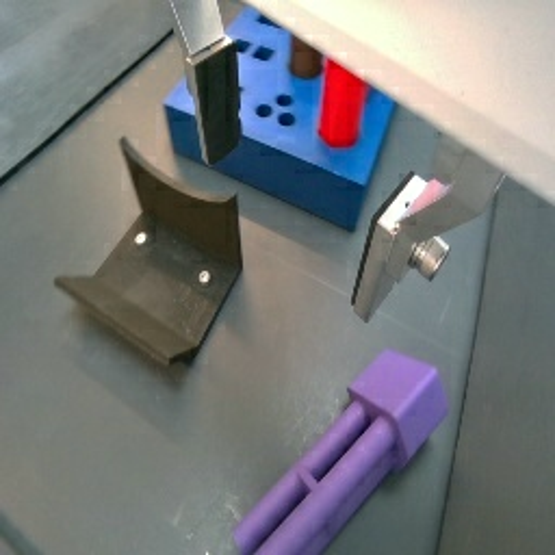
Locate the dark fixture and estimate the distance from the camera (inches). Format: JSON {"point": [152, 282], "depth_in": 12.3}
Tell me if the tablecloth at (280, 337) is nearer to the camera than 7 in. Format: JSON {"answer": null}
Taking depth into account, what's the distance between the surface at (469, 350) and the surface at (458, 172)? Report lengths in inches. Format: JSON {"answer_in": 9.6}
